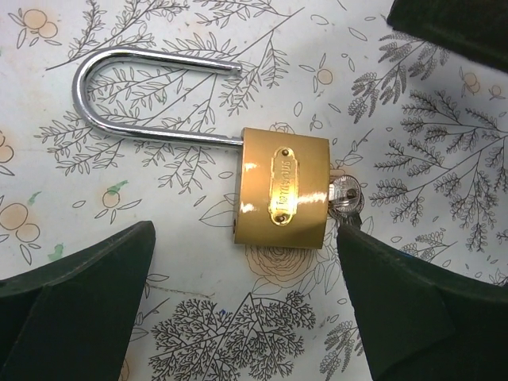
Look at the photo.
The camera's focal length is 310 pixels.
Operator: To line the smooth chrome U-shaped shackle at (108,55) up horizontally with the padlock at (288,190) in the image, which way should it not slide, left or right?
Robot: Left.
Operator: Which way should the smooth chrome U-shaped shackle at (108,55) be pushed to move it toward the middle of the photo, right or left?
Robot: Right.
